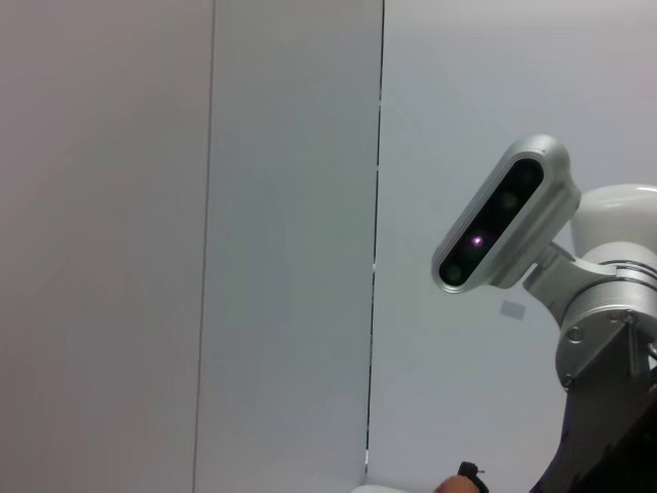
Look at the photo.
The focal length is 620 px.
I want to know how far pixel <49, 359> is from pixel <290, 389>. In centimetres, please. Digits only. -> 32.7
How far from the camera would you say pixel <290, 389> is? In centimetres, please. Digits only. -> 72.1
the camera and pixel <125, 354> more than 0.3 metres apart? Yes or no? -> yes
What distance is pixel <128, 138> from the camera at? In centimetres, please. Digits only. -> 50.4
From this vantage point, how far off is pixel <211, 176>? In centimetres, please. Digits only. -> 59.6
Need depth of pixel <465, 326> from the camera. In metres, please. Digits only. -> 0.852
